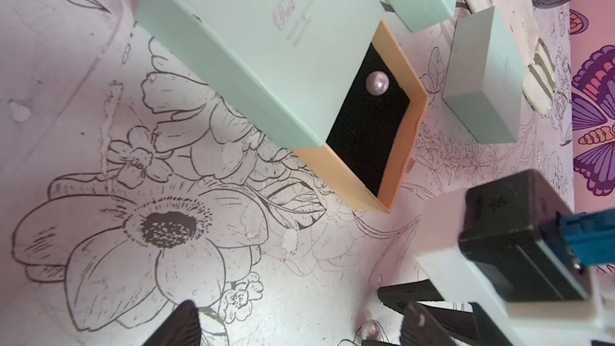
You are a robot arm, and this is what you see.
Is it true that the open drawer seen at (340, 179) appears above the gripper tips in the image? Yes.
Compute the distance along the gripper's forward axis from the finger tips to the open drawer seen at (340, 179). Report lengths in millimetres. Roughly 81 mm.
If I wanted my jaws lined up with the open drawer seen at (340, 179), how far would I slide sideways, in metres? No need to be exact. Right 0.02 m.
